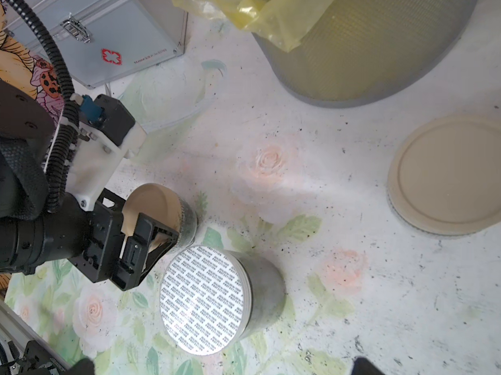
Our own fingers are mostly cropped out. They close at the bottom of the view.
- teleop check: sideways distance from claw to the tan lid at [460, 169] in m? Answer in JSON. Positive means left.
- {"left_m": -0.171}
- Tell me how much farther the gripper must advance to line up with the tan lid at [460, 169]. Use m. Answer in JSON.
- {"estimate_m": 0.128}
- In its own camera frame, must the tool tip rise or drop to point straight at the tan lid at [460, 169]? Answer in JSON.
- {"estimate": "up"}
